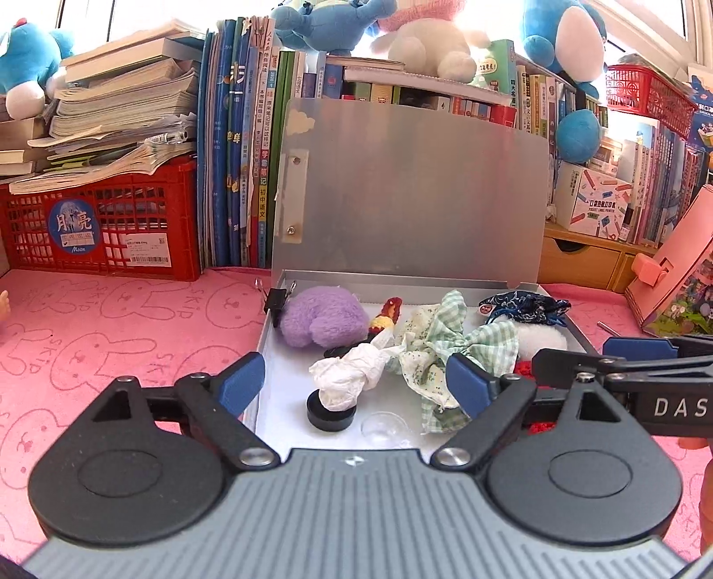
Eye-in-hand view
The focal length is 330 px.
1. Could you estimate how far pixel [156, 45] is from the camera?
0.222 m.
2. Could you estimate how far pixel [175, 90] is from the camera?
0.259 m.
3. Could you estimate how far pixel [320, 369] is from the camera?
0.213 m.
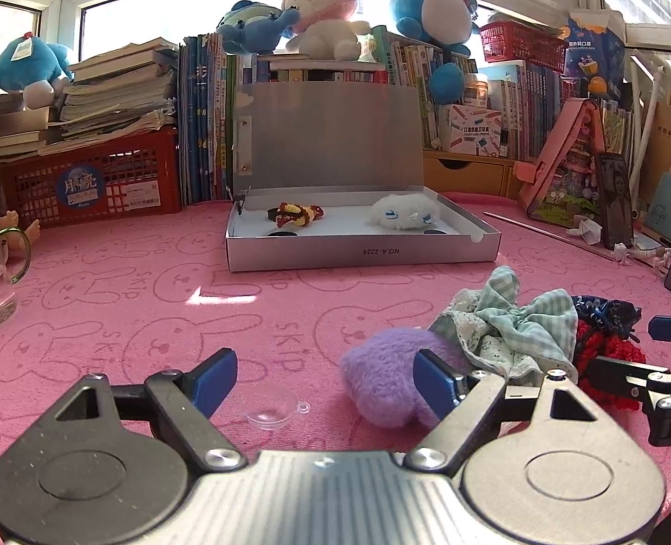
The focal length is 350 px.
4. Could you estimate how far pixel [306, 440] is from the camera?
0.163 m.
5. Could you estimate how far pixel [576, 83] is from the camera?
0.593 m.
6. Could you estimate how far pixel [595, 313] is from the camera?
0.186 m.
